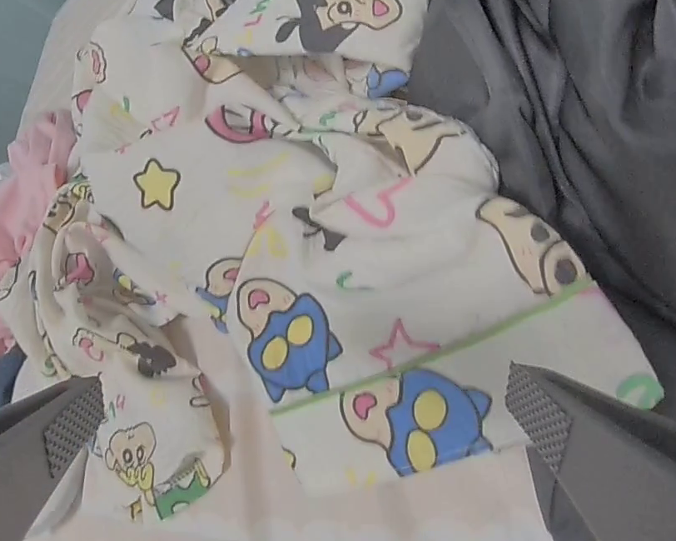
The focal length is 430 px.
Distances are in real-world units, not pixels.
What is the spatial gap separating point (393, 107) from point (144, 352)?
0.192m

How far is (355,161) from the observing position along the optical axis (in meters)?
0.155

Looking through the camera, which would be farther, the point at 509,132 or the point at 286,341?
the point at 286,341

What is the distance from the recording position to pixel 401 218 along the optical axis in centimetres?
14.5

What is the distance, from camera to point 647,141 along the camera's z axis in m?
0.087

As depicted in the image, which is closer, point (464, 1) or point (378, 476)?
point (464, 1)

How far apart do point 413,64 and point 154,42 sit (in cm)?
12.4

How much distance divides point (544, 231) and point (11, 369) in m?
0.374

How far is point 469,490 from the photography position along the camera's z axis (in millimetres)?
156

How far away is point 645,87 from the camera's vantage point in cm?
8.7

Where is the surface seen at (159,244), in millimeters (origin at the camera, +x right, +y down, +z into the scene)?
(-81, -10, 187)

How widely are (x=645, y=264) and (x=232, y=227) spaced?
0.485 feet

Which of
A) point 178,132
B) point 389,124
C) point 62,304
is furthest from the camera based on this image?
point 62,304

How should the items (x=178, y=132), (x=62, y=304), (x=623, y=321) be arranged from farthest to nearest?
(x=62, y=304) → (x=178, y=132) → (x=623, y=321)

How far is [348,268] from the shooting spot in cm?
15.8

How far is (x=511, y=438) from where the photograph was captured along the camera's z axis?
139mm

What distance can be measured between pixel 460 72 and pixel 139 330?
220mm

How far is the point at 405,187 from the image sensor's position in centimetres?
14.3

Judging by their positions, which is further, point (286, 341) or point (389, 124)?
point (286, 341)

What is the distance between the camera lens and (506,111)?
119mm

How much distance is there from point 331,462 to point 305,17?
0.175 metres

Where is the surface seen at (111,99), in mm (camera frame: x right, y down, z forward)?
(-117, -84, 191)

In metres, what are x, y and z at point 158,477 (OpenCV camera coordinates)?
(-0.095, 0.118, 0.223)
